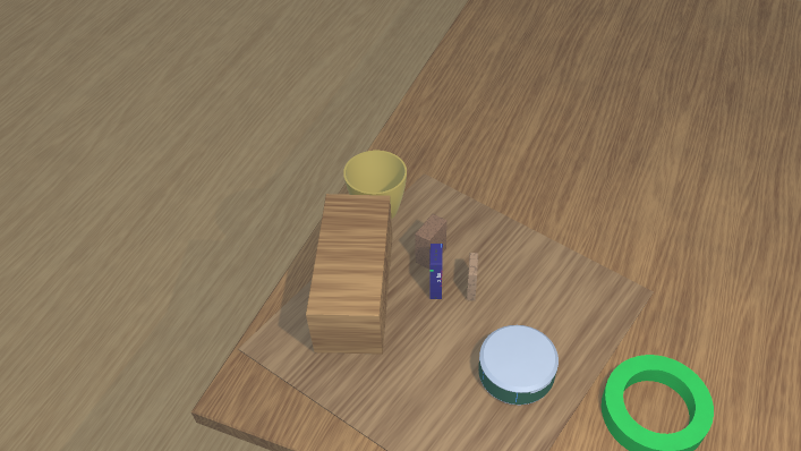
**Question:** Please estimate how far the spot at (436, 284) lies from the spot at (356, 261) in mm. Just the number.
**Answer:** 100

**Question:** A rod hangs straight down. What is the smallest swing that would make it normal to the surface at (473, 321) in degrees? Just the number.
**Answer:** 0

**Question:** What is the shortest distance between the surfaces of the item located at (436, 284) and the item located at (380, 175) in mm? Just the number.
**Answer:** 96

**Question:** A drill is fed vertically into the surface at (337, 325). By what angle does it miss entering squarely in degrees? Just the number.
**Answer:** 90

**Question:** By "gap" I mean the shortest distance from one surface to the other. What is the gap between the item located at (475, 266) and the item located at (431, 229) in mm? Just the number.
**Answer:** 47

